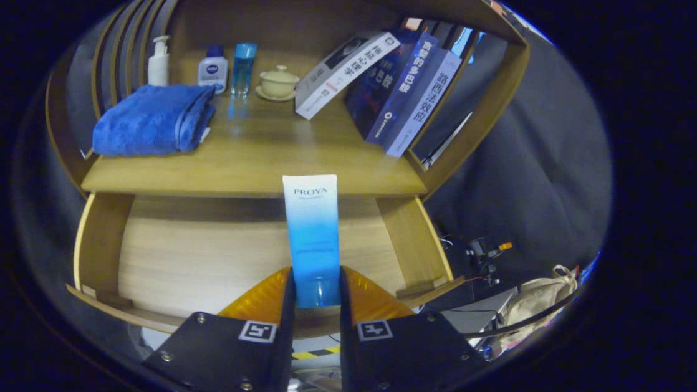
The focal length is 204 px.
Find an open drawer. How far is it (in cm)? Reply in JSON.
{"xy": [177, 253], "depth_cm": 24.5}
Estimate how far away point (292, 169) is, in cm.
26.2
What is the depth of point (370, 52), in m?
0.242
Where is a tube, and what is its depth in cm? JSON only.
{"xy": [312, 238], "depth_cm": 14.0}
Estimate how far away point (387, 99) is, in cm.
28.5
